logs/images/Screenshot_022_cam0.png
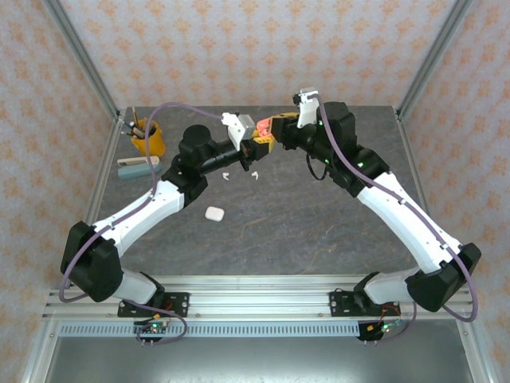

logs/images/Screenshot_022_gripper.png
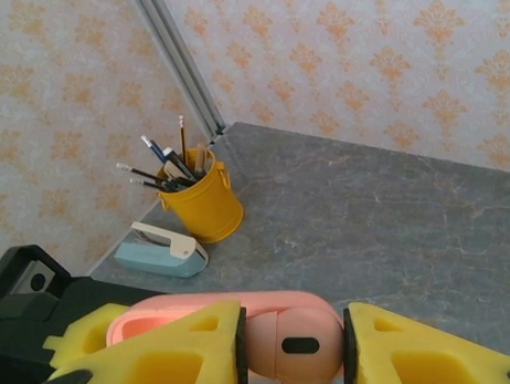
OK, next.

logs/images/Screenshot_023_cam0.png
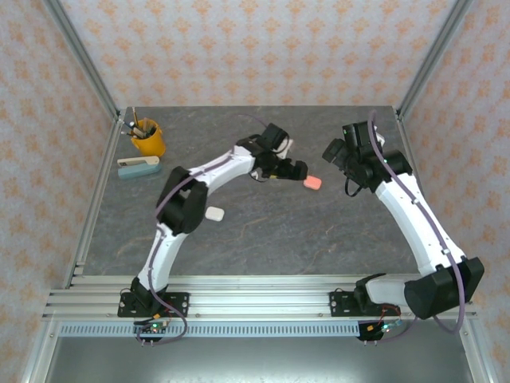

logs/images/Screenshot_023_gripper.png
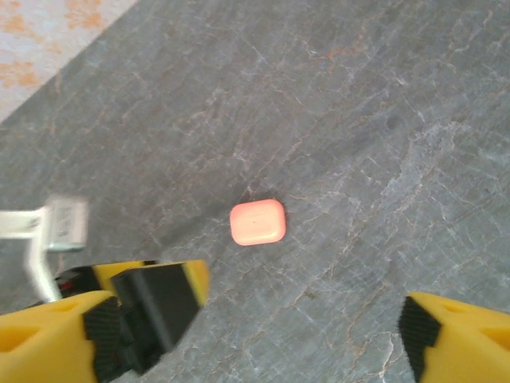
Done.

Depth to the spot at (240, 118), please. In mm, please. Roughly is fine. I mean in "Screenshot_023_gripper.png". 370 millimetres
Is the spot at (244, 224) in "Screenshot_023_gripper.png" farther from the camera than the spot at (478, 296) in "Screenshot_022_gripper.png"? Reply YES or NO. NO
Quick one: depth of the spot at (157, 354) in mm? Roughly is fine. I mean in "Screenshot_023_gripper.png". 198 millimetres
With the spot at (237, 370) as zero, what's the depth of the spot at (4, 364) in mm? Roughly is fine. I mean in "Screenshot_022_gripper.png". 56 millimetres
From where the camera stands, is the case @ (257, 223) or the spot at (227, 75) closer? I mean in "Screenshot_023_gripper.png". The case @ (257, 223)
